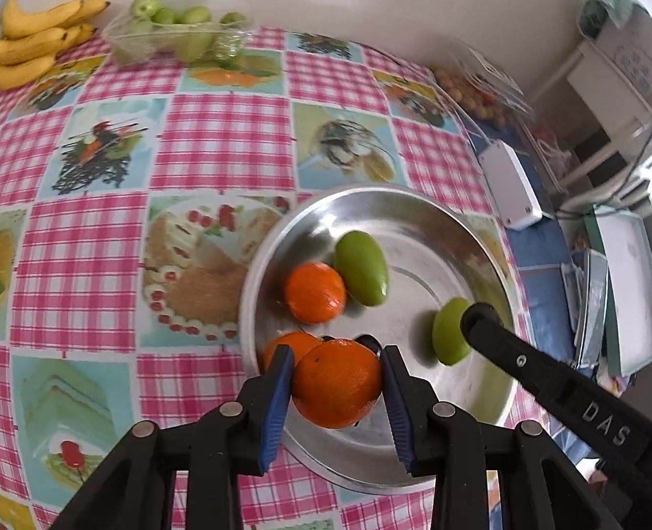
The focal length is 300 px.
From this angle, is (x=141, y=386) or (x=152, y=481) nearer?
(x=152, y=481)

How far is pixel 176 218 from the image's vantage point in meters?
0.206

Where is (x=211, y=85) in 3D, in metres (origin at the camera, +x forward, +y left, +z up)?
(0.264, 0.125, 0.193)

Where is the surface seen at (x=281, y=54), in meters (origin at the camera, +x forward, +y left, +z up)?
(0.326, 0.061, 0.283)

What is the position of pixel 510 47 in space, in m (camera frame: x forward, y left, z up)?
(0.383, -0.353, 0.429)

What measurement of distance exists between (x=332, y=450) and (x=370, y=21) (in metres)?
0.556

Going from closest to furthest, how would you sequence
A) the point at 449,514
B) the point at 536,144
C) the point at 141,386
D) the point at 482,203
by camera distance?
the point at 449,514 < the point at 141,386 < the point at 482,203 < the point at 536,144

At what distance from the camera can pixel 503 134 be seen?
439mm

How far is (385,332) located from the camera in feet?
0.745

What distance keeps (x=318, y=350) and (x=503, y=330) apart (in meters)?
0.099

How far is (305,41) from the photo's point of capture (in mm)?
352

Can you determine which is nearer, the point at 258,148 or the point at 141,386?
the point at 141,386

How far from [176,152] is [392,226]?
0.668 feet

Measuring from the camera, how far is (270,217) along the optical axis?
231 mm

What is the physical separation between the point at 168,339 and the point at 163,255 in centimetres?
6.1

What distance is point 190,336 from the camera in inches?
7.13

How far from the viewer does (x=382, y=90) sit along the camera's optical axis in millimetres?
348

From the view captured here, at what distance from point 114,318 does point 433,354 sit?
248mm

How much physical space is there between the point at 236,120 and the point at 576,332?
50.1 centimetres

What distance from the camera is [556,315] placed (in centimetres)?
31.1

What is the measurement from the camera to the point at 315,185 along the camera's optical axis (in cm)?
25.7

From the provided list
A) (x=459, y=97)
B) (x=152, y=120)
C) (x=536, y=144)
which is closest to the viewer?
(x=152, y=120)

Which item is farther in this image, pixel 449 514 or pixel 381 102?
pixel 381 102
